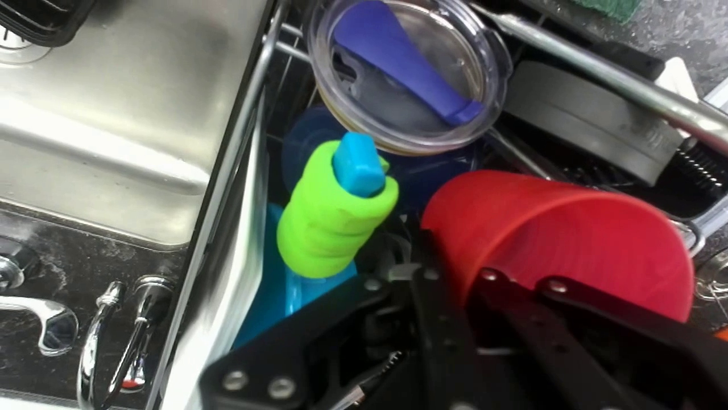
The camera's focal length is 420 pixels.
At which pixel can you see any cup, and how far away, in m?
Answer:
(557,238), 0.180m
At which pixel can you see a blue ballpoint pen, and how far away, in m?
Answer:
I don't see any blue ballpoint pen in this image.
